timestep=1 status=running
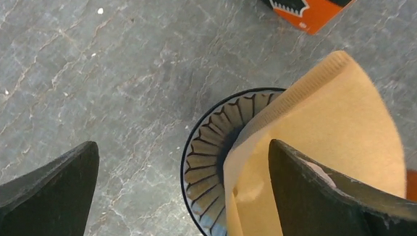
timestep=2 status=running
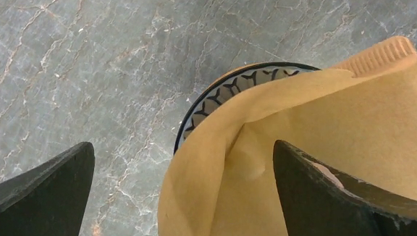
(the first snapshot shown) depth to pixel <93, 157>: 0.14 m
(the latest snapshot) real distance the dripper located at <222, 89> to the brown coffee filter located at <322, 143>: 0.05 m
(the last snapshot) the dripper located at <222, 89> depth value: 0.14 m
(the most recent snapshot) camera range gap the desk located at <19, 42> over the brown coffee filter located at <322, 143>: 0.20 m
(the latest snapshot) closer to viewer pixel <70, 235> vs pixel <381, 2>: pixel <70, 235>
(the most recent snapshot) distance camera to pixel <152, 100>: 0.34 m
